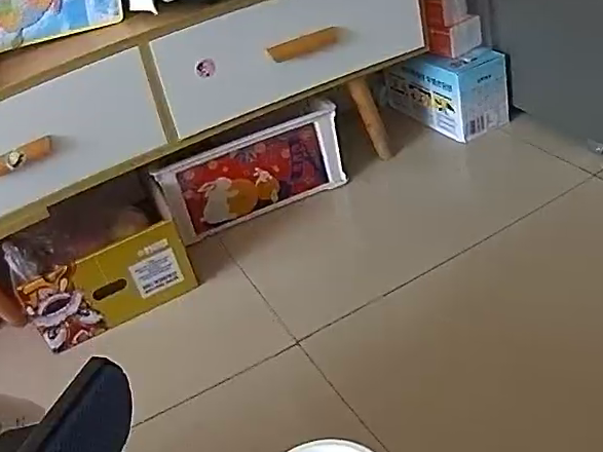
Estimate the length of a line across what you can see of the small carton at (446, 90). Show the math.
True size: about 16.4 cm
Edges: (442, 57), (453, 139)
Size in the image = sqrt((453 - 442)^2 + (139 - 57)^2) = 83 px
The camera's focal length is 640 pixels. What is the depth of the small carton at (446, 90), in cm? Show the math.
Distance from the camera = focal length * true size / size in the image = 640 * 16.4 / 83 = 126.5 cm
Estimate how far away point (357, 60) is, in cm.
108.2
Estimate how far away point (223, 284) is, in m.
0.98
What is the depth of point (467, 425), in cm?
69.9
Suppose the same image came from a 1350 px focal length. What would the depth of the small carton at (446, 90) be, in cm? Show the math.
Distance from the camera = focal length * true size / size in the image = 1350 * 16.4 / 83 = 266.7 cm
